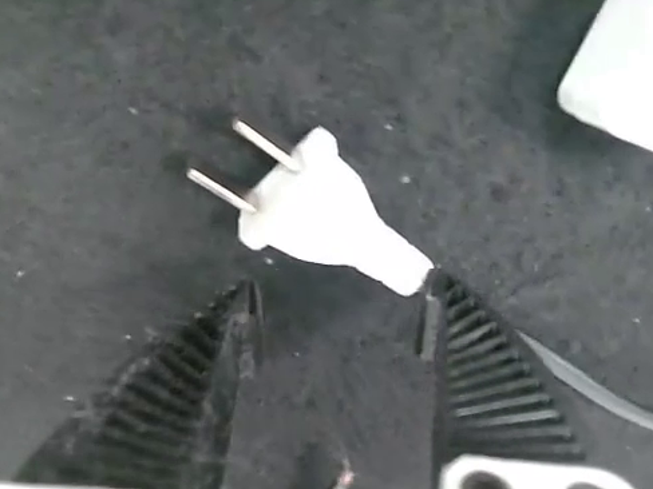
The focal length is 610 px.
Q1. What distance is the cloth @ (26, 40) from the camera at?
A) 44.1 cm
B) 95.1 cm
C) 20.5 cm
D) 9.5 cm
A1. D

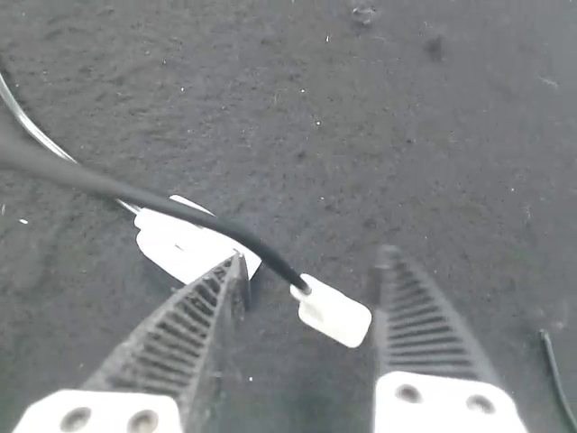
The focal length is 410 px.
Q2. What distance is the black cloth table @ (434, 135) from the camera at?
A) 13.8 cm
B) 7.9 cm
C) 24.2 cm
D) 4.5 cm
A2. C

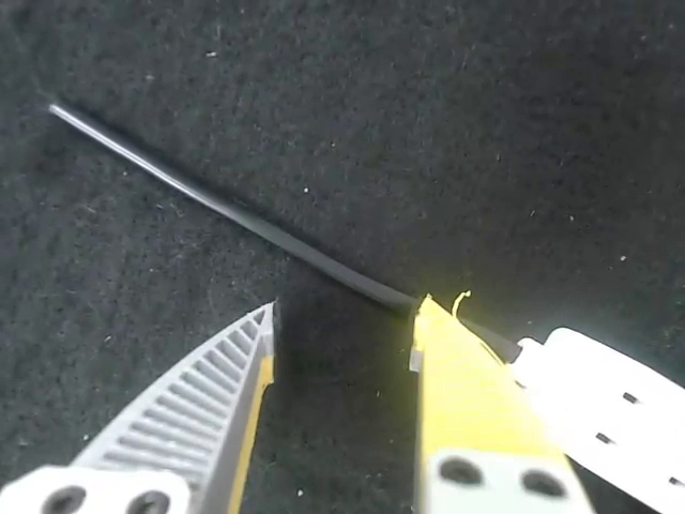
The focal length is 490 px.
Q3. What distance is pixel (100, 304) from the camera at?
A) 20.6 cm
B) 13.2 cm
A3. B

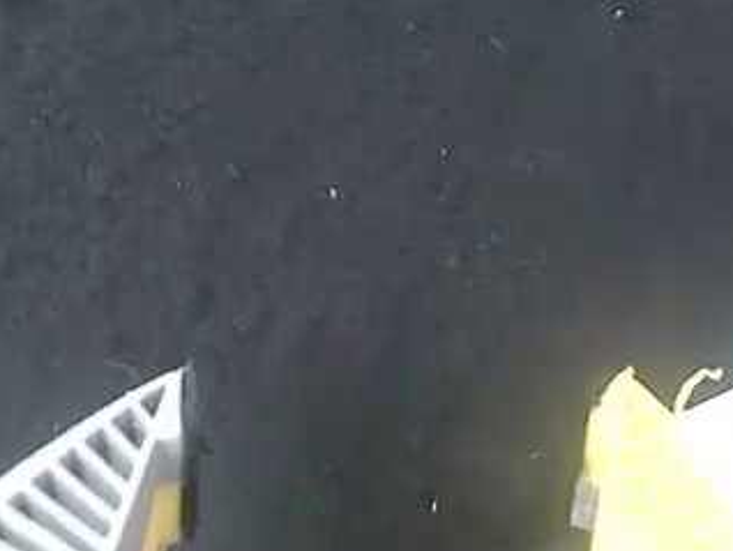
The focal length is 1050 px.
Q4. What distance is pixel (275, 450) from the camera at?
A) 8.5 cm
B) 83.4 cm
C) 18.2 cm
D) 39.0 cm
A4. C

